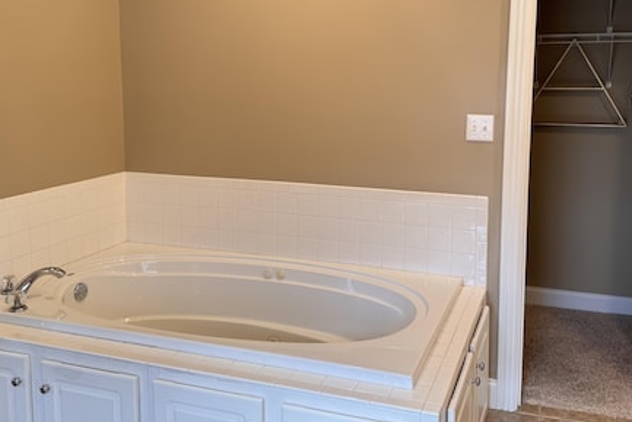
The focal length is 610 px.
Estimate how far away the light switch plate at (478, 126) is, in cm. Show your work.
Opposite edges: (465, 128), (494, 128)
Real size: about 13.0 cm
Apparent size = 494 - 465 = 29 px
Depth = focal length * real size / apparent size = 610 * 13.0 / 29 = 273.4 cm
